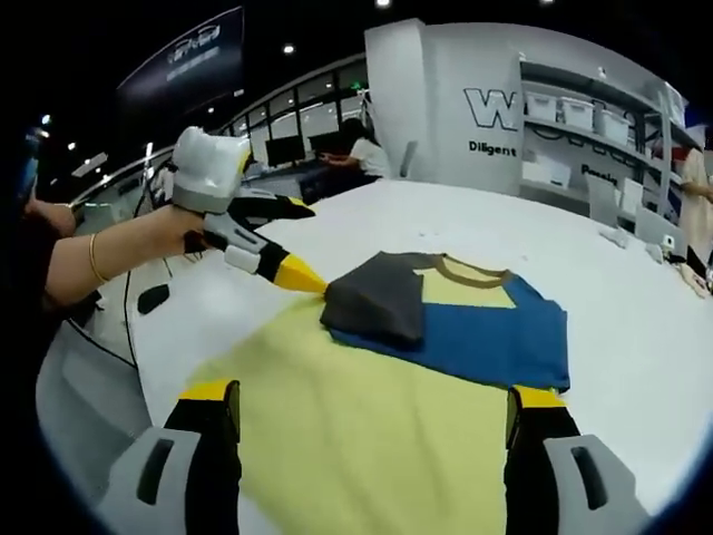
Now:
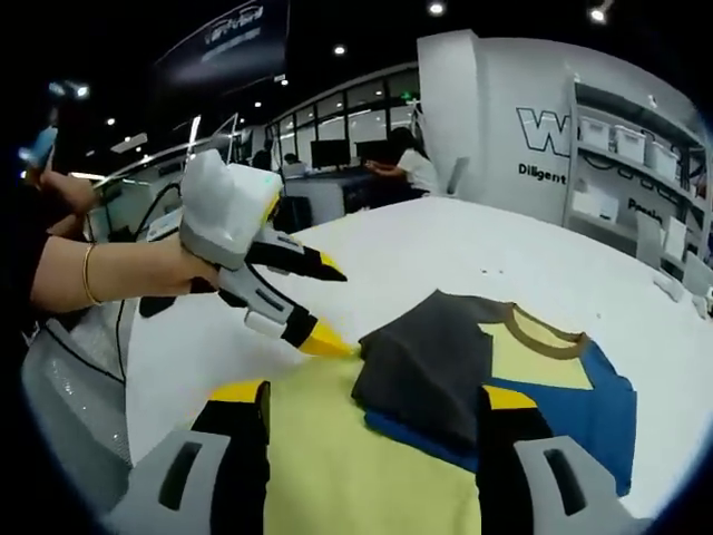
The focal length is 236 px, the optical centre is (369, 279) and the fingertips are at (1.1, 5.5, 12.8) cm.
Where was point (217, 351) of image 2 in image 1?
[215, 319]
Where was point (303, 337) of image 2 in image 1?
[276, 265]
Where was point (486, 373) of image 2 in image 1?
[418, 299]
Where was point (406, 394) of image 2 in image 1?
[358, 316]
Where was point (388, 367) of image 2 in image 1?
[345, 302]
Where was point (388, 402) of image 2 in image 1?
[347, 323]
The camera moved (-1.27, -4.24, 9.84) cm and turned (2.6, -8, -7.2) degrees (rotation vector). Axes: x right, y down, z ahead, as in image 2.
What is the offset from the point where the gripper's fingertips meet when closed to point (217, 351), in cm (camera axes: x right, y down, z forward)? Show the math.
Match in image 1: (215, 319)
Lens distortion: too large to triangulate
Depth ≈ 24.7 cm
Right of the camera ≈ -19.5 cm
Down from the camera ≈ 9.3 cm
From the fingertips = (right, down, depth) - fingertips = (-19.5, 9.3, 24.7) - (1.1, 5.5, 12.8) = (-20.6, 3.8, 11.9) cm
Between the fingers? no
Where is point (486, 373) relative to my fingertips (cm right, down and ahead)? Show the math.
Match in image 1: (418, 299)
Lens distortion: too large to triangulate
Depth ≈ 20.1 cm
Right of the camera ≈ 11.6 cm
Down from the camera ≈ 9.5 cm
From the fingertips = (right, down, depth) - fingertips = (11.6, 9.5, 20.1) - (1.1, 5.5, 12.8) = (10.5, 4.0, 7.3) cm
Between the fingers? no
